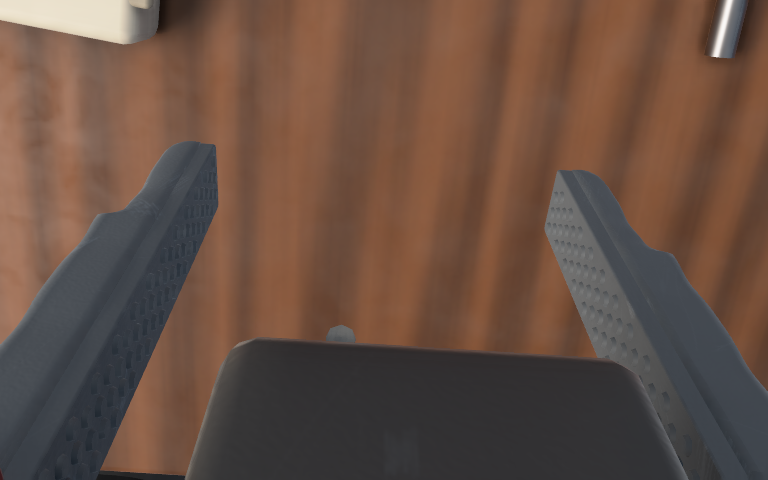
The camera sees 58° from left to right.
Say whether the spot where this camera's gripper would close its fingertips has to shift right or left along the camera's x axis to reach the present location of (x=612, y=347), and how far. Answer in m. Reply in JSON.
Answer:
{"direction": "right", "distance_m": 0.040}

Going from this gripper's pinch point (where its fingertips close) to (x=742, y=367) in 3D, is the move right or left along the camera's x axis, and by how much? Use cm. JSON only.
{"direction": "right", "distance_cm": 5.4}

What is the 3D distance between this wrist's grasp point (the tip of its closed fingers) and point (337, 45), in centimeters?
24.2

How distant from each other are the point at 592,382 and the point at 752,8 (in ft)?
1.33

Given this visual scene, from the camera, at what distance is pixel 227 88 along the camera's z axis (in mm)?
398

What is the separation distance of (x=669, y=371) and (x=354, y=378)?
71 mm

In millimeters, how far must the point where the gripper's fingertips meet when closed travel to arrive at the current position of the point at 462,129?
247

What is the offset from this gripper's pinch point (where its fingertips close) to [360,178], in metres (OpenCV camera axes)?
(-0.015, -0.024, 0.249)

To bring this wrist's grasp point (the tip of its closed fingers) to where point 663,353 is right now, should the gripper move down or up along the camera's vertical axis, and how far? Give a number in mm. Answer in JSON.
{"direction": "down", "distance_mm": 30}

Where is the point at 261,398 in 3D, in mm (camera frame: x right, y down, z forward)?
(-8, 10, 45)

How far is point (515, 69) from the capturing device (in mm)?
393

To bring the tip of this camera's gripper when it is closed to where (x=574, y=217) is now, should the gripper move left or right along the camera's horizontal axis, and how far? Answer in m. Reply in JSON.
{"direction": "right", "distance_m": 0.041}

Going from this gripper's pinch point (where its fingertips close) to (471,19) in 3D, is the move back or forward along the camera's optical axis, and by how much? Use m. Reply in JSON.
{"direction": "forward", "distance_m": 0.215}

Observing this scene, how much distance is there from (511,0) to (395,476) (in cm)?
37.6

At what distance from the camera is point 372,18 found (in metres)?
0.38

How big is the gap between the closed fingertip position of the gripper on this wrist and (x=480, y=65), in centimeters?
24.6

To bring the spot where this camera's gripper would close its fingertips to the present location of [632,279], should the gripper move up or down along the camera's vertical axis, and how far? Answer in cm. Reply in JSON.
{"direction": "down", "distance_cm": 2.0}

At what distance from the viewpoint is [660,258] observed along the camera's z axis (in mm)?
130

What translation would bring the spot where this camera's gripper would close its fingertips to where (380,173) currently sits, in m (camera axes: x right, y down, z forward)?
(-0.002, -0.027, 0.247)

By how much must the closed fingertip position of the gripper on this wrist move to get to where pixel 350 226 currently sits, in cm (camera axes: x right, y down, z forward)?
(-2.1, 0.4, 26.0)
